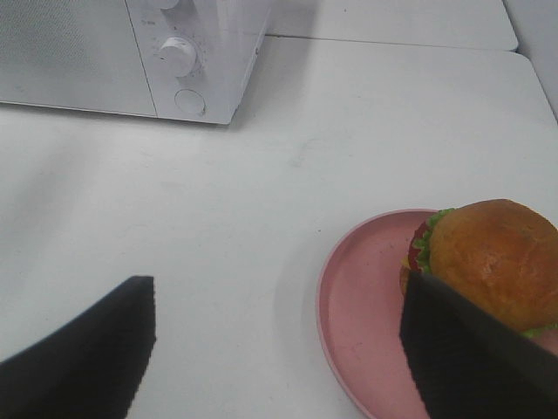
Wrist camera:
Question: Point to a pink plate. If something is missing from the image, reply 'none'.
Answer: <366, 301>

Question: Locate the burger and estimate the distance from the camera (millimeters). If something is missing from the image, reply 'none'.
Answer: <493, 253>, 288mm

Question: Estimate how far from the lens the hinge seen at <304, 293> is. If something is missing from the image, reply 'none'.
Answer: none

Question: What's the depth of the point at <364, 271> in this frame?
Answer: approx. 402mm

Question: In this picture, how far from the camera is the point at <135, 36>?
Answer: approx. 461mm

